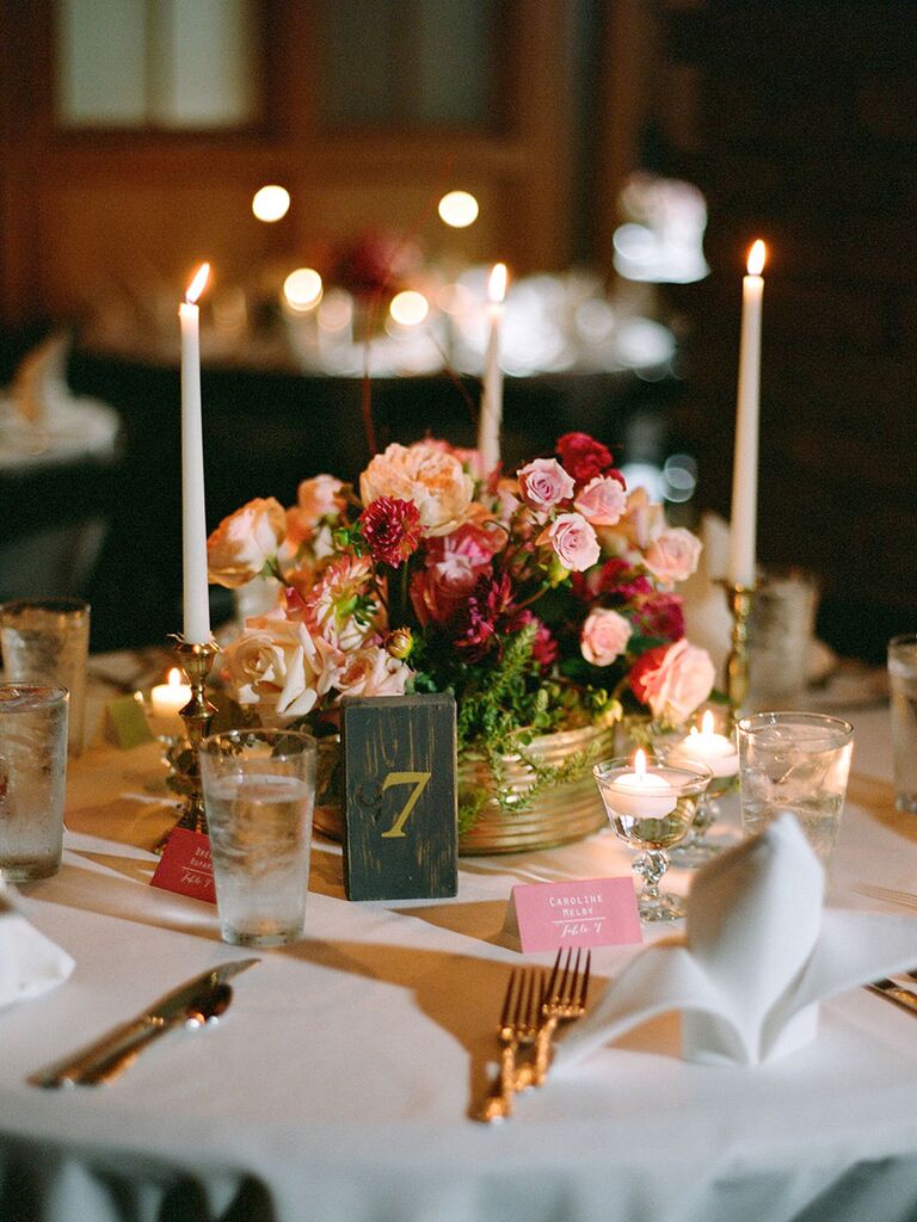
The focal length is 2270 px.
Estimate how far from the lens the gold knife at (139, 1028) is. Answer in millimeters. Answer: 1343 millimeters or so.
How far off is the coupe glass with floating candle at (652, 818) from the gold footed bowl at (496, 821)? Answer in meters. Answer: roughly 0.15 meters
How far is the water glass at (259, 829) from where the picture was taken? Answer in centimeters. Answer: 143 centimeters, roughly.
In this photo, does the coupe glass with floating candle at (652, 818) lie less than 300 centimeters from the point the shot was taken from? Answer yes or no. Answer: yes
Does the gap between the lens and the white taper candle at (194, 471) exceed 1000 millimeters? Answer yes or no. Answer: yes
